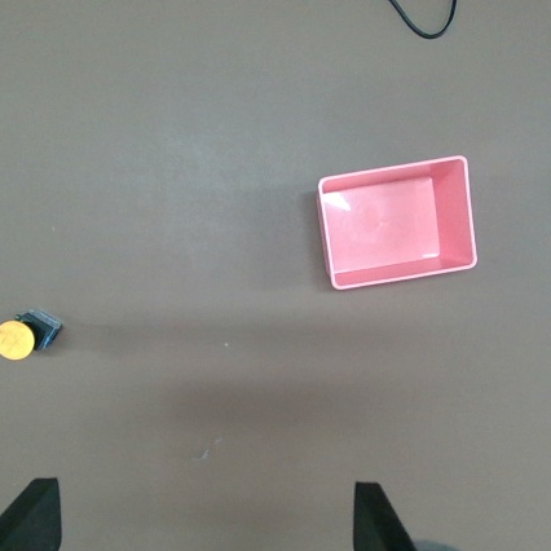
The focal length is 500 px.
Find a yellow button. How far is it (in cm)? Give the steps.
Position in the image: (13, 335)
Edge pixels: (14, 321), (14, 360)
Span in the image = 360 − 321 = 39 px
Real span ≈ 3.8 cm
Distance from the camera = focal length × real span ÷ span in the image = 500 × 3.8 ÷ 39 = 48.7 cm
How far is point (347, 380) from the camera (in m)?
0.574
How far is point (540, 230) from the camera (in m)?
0.551
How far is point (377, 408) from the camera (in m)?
0.579
